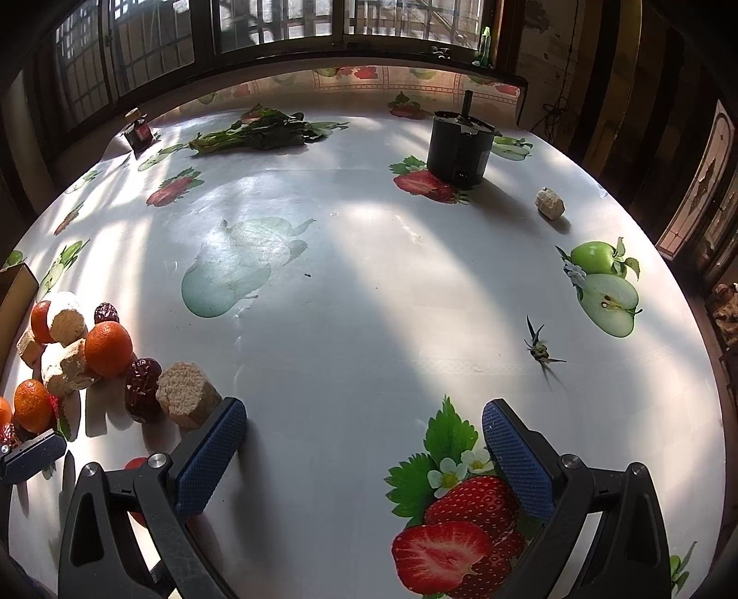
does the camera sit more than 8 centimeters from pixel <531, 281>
yes
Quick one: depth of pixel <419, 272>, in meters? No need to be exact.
~0.16 meters
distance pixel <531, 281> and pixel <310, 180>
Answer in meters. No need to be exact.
~0.19 meters
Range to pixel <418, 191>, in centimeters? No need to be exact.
~22 centimeters
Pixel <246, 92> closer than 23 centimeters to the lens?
no
